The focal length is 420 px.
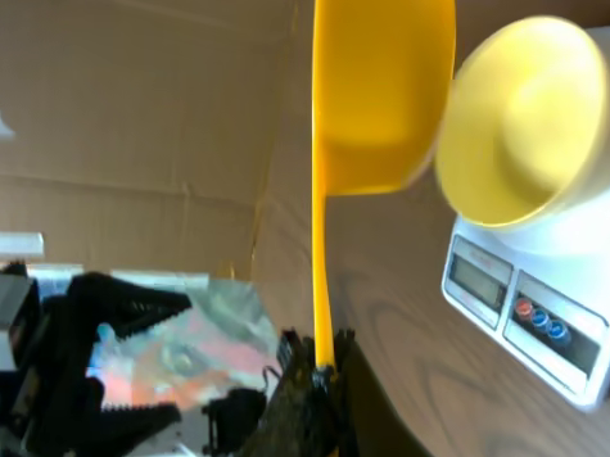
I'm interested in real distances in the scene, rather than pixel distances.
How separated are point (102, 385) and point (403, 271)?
30.8 cm

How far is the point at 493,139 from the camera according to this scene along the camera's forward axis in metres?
0.291

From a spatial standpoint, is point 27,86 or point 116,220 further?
point 116,220

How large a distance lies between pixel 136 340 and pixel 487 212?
102.9 centimetres

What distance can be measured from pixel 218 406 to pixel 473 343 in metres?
0.332

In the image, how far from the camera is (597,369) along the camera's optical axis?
23.9cm

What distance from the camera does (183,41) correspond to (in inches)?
34.78

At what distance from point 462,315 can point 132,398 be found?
102.8 cm

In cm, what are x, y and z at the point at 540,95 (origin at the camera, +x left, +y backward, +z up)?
(-15.0, -25.9, 8.5)

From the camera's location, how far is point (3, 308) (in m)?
0.235

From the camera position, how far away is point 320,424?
0.241 ft

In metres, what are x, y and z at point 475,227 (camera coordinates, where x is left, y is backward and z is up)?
(-0.138, -0.333, 0.001)

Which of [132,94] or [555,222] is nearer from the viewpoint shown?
[555,222]

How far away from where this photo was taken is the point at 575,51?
207 mm

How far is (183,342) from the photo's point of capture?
1.120 m

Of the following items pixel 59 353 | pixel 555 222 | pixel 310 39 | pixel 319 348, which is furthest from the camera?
pixel 310 39

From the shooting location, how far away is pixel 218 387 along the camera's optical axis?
3.939 ft

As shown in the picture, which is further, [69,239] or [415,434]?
[69,239]

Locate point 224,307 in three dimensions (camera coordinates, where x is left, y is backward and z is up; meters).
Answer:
(0.216, -1.125, -0.212)

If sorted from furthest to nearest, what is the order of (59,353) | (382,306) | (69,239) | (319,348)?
(69,239) > (382,306) > (59,353) > (319,348)

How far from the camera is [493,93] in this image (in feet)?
0.912

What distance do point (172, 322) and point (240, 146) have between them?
1.608ft

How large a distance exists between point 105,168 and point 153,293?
0.696m
